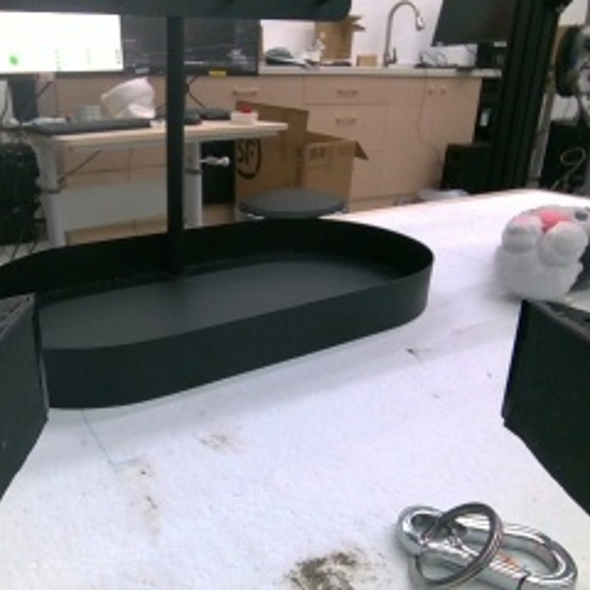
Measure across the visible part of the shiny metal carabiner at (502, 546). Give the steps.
Actual span ≈ 4.9 cm
Edge pixels: (404, 546), (561, 546)
Apparent span = 561 − 404 = 157 px
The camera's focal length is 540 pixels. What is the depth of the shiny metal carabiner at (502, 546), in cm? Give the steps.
Depth = focal length × actual span / apparent span = 540 × 4.9 / 157 = 16.9 cm
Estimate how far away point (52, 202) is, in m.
1.781
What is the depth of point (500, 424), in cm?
22.6
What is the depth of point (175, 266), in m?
0.391
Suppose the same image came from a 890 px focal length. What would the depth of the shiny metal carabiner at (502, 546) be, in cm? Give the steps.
Depth = focal length × actual span / apparent span = 890 × 4.9 / 157 = 27.8 cm
